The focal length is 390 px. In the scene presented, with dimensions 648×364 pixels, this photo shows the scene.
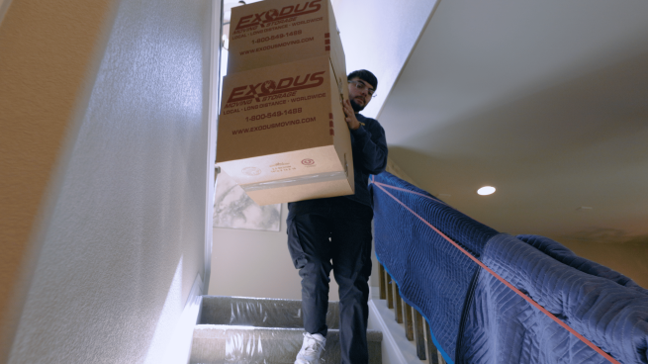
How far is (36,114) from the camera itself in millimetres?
489

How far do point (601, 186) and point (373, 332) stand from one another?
102 inches

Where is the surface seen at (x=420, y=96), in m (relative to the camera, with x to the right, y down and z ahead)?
(0.55, -0.48, 2.18)

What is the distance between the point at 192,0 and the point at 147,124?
2.23 feet

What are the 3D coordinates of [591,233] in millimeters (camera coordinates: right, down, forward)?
(3135, 612, 4471)

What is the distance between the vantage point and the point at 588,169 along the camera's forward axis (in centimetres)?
284

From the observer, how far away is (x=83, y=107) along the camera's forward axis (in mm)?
537

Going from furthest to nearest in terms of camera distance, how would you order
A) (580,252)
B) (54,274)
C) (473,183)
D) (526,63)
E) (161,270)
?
(580,252)
(473,183)
(526,63)
(161,270)
(54,274)

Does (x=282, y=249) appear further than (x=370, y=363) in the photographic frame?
Yes

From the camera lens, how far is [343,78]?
4.39 ft

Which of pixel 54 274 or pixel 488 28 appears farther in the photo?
pixel 488 28

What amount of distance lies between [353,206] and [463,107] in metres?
1.21

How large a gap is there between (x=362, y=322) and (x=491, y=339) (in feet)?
2.08

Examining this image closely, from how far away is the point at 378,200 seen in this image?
6.27ft

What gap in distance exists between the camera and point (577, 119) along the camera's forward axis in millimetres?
2266

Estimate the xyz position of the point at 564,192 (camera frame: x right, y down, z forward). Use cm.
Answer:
(208, 9, 330)

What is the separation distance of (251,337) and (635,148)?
2.70 metres

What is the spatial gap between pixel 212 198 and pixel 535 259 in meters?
1.69

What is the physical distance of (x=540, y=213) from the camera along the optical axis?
3.89m

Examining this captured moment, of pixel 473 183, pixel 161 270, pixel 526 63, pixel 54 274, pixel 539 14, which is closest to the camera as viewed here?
pixel 54 274

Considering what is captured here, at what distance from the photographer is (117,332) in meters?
0.72

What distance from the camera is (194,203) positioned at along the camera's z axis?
63.1 inches

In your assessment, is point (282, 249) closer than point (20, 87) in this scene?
No
